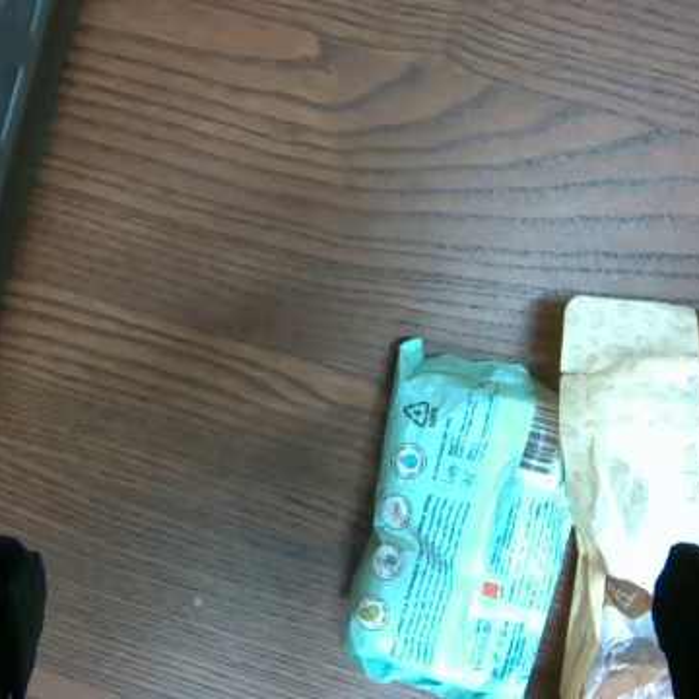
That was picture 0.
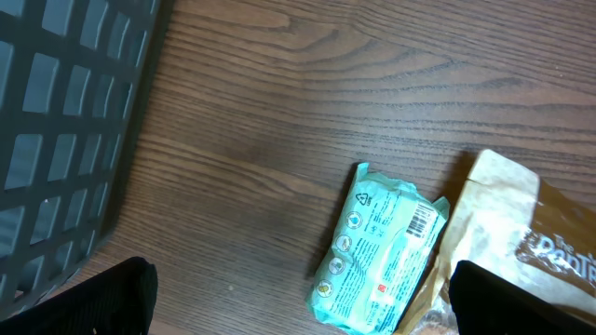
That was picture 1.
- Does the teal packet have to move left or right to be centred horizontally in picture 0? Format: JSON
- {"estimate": "left"}
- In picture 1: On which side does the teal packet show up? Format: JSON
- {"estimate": "right"}
